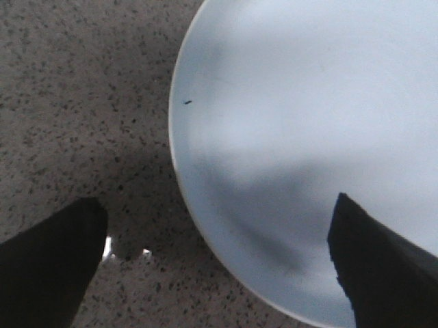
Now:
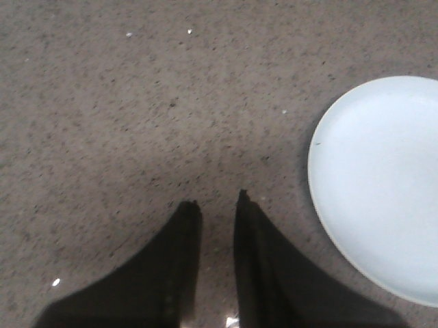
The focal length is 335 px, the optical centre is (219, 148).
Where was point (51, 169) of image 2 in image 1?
[25, 33]
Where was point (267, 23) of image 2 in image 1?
out of view
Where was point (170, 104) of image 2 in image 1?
out of view
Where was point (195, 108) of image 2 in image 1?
out of view
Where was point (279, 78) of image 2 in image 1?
out of view
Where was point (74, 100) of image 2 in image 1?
out of view
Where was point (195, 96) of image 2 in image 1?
out of view
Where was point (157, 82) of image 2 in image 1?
out of view
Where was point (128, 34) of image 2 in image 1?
out of view
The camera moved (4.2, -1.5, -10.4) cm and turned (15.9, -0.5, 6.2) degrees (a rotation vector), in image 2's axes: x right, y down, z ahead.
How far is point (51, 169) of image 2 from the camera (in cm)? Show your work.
Same point in image 1: (25, 33)
Lens distortion: small
Corrected for the turn = (25, 33) rotated by (-15.9, 0.5, -6.2) degrees = (32, 150)
Shift in x = 32 - 51 = -19 px
Pixels from centre = 32 - 219 = -187 px
Depth = (focal length * move right - pixels from centre * move ahead) / shift = (335 * 4.2 - (-187) * (-10.4)) / (-19) = (1407 - 1944.8) / (-19) = -537.8 / (-19) = 28.3 cm
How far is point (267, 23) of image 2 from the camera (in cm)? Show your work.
Same point in image 1: out of view, so can't triangulate
Depth by eye ≈ 32.4 cm
